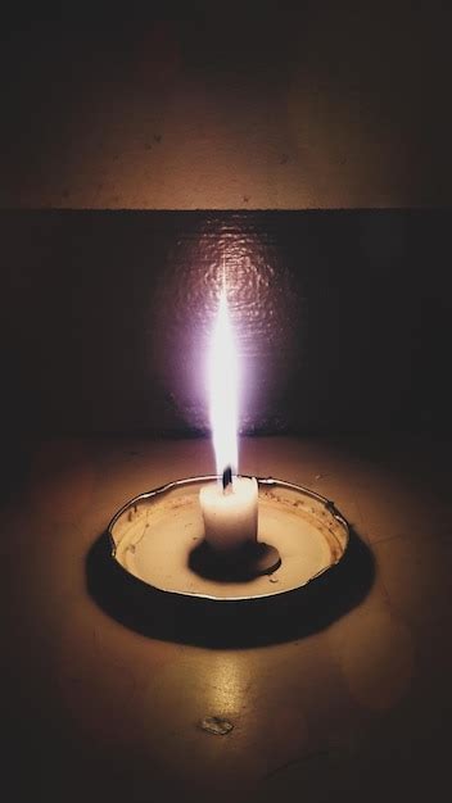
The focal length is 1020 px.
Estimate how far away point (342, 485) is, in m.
0.399
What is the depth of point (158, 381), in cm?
44.7
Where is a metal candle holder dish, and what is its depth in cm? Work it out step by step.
Position in the image: (180, 535)
Opposite edges: (111, 543), (347, 538)
Size in pixels = sqrt((347 - 111)^2 + (543 - 538)^2) = 236 px
True size: about 8.4 cm
Distance = focal length * true size / size in pixels = 1020 * 8.4 / 236 = 36.3 cm
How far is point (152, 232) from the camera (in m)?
0.423
